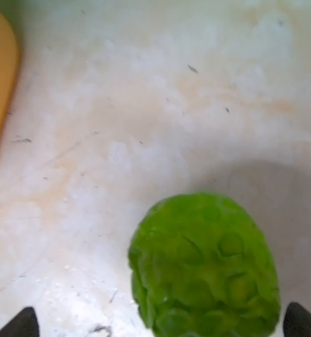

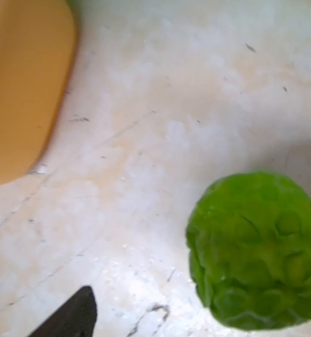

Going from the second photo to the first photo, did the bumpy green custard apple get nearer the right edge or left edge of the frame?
left edge

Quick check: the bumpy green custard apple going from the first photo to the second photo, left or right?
right

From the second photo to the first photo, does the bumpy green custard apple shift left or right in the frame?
left

